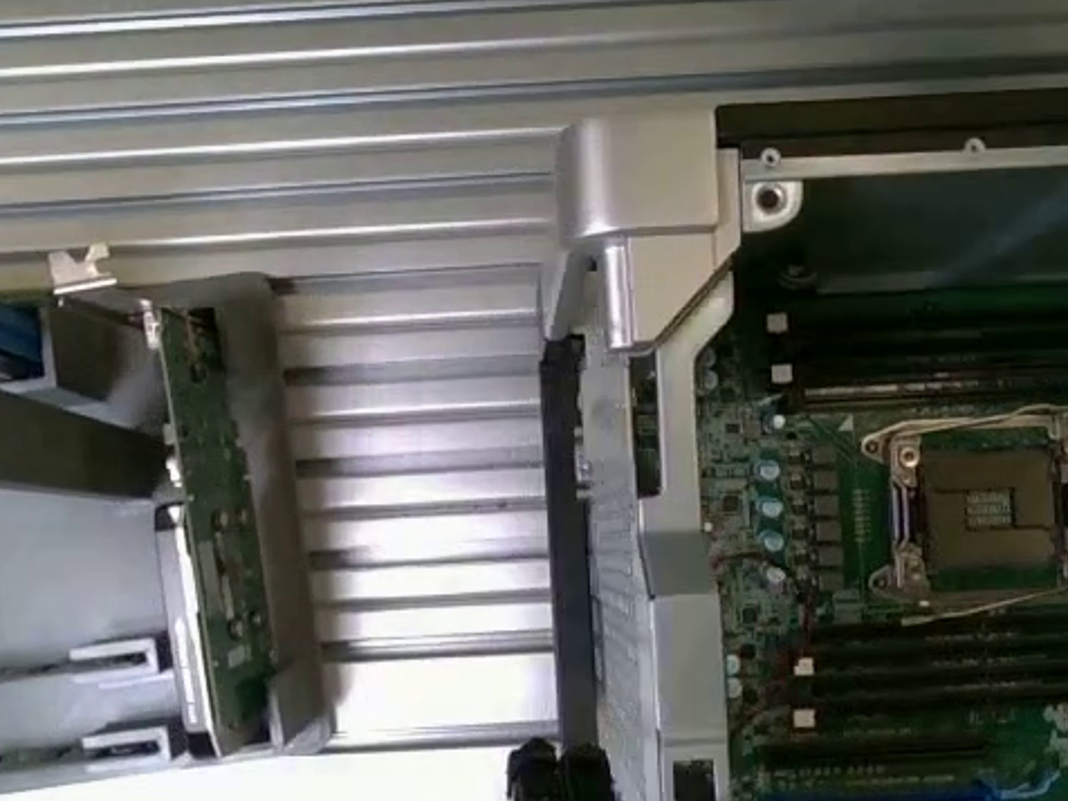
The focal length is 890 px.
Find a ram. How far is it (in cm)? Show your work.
Location: (218, 537)
Edges: (176, 312), (239, 748)
Span in pixels = √((239 − 176)² + (748 − 312)²) = 441 px
Physical span ≈ 15.7 cm
Distance = focal length × physical span / span in pixels = 890 × 15.7 / 441 = 31.7 cm
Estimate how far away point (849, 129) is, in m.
0.216
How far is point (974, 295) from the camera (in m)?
0.363
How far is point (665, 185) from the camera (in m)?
0.217
